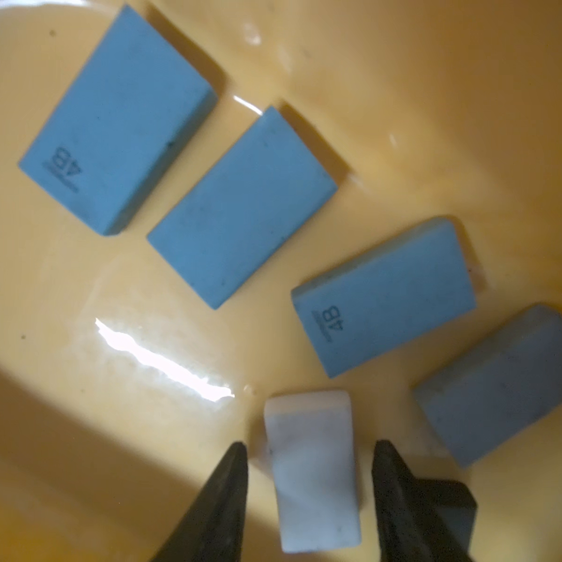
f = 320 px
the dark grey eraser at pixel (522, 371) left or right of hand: Right.
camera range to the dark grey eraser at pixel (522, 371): 8 centimetres.
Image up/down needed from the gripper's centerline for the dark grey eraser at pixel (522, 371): Up.
